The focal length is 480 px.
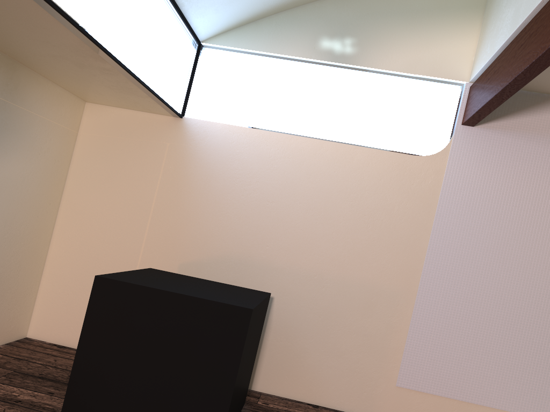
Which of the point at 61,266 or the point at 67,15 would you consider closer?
the point at 67,15

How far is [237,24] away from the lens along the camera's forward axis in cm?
369

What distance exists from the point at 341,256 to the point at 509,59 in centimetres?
165

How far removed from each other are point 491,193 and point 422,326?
1070 millimetres

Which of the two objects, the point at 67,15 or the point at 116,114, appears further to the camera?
the point at 116,114

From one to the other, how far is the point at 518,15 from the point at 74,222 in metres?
3.33

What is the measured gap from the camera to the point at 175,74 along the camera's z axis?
11.5 feet

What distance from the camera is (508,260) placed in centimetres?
337

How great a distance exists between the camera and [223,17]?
3.53 m

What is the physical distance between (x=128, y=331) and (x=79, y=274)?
1429mm

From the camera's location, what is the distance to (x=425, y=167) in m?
3.47

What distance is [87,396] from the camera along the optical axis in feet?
8.30

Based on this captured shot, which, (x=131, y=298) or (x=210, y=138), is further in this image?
(x=210, y=138)

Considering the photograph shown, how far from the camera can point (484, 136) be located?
3439mm

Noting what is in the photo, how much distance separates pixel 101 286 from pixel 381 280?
6.36 ft

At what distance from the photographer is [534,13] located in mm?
2452

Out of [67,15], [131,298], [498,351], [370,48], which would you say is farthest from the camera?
[370,48]

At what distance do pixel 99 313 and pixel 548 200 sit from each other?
3.05 meters

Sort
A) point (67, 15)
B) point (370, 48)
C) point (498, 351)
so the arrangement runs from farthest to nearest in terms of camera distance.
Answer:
point (370, 48) → point (498, 351) → point (67, 15)

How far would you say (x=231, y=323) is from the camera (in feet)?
8.04

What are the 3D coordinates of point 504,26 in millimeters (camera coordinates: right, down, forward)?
(1399, -1217, 2906)

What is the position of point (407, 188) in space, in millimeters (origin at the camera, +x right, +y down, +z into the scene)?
(970, -266, 3474)

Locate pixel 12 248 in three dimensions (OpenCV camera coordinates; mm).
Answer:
(-1825, 161, 3310)
